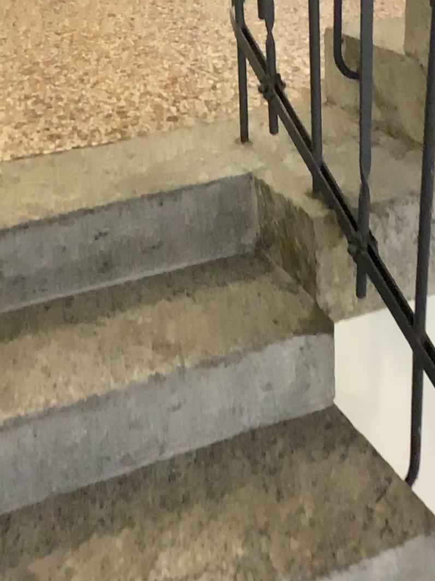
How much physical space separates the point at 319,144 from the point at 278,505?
690 millimetres

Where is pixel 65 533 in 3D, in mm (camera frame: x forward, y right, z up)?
(1204, -204, -328)

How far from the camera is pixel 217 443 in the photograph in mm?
1339

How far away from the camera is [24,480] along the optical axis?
1.24 metres

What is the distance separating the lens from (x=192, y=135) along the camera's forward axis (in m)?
1.71

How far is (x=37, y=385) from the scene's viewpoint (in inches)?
49.3

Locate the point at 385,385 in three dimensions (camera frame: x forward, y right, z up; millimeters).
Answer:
(1538, 298, -169)

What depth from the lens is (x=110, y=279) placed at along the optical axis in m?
1.48

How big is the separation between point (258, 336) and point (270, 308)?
0.08 meters

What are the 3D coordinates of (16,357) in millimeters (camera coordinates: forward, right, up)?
(1327, -301, -100)

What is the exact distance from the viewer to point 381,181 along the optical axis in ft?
4.85

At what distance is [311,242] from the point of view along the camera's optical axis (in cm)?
138

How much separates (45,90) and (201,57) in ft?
1.47

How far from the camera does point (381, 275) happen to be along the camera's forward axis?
3.84 ft

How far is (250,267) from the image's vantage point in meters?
1.52
